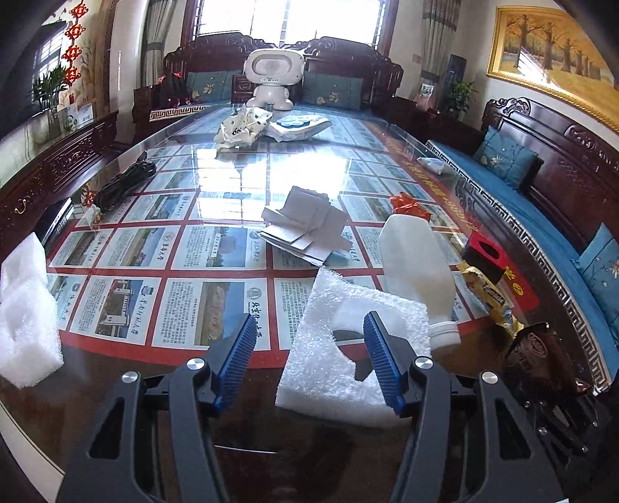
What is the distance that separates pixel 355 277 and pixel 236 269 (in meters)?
0.115

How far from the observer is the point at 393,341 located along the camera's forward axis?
93mm

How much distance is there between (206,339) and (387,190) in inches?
14.46

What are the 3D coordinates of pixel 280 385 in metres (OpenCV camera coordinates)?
(-0.015, 0.063, 0.105)

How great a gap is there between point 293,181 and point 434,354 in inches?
12.29

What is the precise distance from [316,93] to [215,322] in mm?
2054

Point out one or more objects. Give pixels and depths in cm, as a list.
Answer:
- white foam block (329,368): 11.3 cm
- white plastic bottle (416,267): 17.7 cm

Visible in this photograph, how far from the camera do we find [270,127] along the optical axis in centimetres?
49.0

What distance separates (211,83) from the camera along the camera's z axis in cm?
149.3

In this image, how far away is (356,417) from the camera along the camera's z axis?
0.336ft

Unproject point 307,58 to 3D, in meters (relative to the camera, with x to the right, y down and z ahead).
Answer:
(-0.028, -1.753, 1.538)

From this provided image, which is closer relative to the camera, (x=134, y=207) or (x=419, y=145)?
(x=134, y=207)

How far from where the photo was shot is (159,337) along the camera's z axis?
154 mm

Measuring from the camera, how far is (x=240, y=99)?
1.324 meters

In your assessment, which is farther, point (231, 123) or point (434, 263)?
point (231, 123)

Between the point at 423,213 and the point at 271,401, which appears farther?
the point at 423,213

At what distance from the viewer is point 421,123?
1.384m

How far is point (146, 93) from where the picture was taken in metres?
1.142
